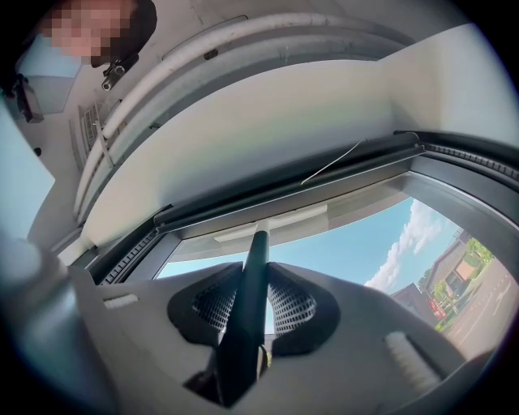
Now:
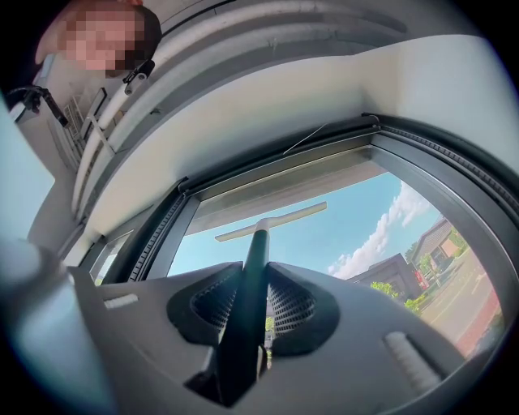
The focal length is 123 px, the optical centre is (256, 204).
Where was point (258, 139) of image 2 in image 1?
[264, 161]
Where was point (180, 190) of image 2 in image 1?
[155, 223]
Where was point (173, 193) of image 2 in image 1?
[146, 224]
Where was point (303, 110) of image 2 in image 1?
[327, 123]
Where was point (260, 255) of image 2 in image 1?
on the gripper
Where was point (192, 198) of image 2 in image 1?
[169, 236]
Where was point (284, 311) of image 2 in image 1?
on the gripper
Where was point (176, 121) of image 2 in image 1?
[161, 134]
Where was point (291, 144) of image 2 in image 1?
[315, 168]
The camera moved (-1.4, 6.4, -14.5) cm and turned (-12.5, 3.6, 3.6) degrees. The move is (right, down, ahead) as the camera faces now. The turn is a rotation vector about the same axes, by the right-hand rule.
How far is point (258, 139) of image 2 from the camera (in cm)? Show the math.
In image 1: (264, 161)
Lens distortion: too large to triangulate
Depth: about 43.3 cm
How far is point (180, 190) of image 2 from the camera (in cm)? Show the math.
In image 1: (155, 223)
Lens distortion: too large to triangulate
Depth: about 42.3 cm
